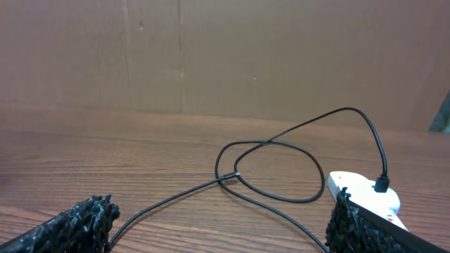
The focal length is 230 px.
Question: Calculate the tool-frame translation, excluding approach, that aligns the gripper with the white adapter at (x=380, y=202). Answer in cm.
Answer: 19.4cm right and 13.2cm down.

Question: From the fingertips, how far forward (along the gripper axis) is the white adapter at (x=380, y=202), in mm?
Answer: Approx. 145mm.

